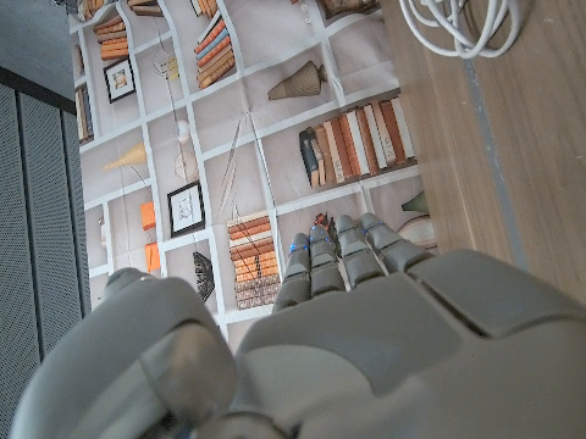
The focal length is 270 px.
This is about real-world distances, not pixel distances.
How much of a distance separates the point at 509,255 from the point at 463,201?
0.326 feet

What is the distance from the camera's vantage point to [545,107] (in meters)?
0.198

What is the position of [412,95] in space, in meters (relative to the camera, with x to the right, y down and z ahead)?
(0.205, -0.197, 0.482)

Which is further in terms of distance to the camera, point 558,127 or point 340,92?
point 340,92

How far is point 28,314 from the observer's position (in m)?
1.096

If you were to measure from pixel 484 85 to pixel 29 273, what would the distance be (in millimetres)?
1610

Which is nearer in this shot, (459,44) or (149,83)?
(459,44)

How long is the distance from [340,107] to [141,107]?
528 mm

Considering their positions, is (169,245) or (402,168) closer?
(402,168)

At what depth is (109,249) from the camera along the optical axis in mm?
691

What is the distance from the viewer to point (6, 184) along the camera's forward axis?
1.128 m

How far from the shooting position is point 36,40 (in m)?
1.145

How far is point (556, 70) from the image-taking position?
0.598ft

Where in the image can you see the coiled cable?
(457, 24)

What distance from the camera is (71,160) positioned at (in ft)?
4.638

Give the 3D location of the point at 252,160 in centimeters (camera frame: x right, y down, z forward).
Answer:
(-9.4, -12.3, 61.8)

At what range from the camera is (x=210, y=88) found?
2.197ft

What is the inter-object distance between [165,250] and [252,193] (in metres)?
0.253
